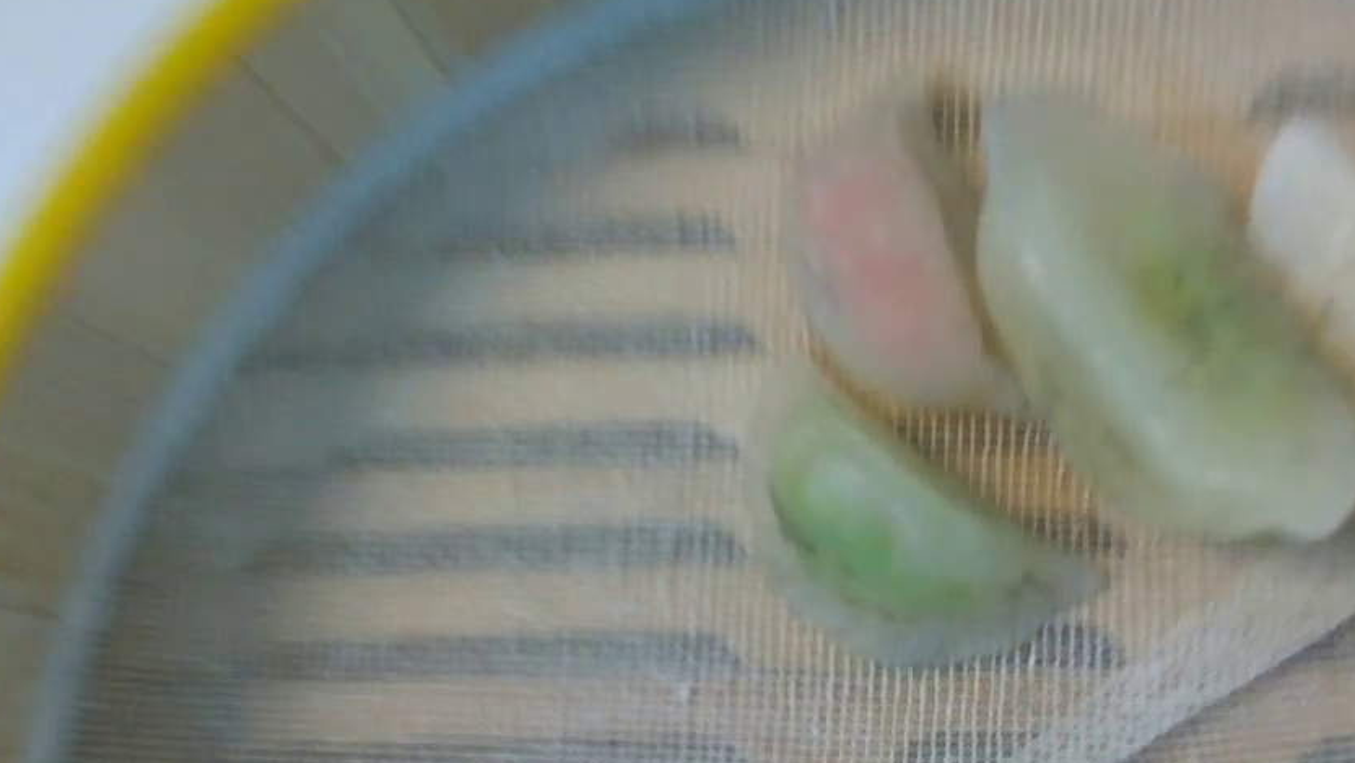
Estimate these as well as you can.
What size is the pinkish dumpling at (875, 194) along its longest edge in millimeters? Format: JSON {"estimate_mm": 36}
Find the depth of the pale green dumpling at (1186, 392). [millimeters] Format: JSON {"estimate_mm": 161}
length the pale green dumpling at (1186, 392) please
[millimeters] Format: JSON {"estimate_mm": 59}
